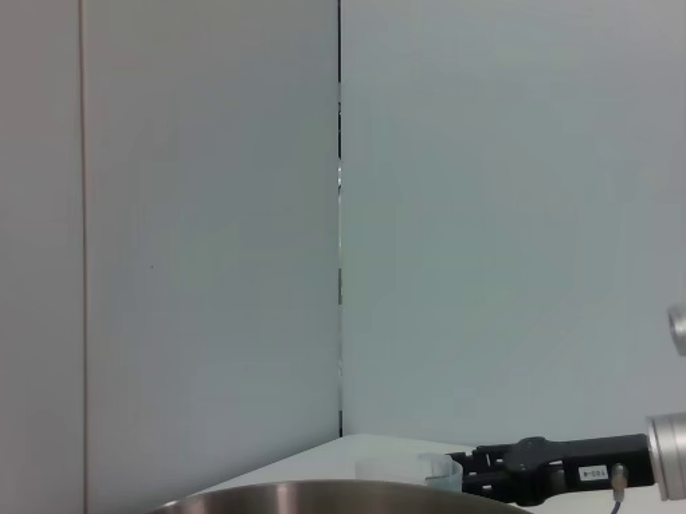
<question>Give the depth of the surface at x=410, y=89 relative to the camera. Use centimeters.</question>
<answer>93.9 centimeters.</answer>
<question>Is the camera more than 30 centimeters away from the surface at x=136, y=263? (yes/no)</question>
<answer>Yes.</answer>
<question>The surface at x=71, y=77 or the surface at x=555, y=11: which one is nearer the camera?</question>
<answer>The surface at x=71, y=77.</answer>
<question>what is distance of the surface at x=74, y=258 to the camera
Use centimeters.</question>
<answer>63.6 centimeters.</answer>
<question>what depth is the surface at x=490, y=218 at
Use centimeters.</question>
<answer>89.7 centimeters.</answer>
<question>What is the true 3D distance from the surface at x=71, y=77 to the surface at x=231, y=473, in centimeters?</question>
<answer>40.1 centimeters.</answer>
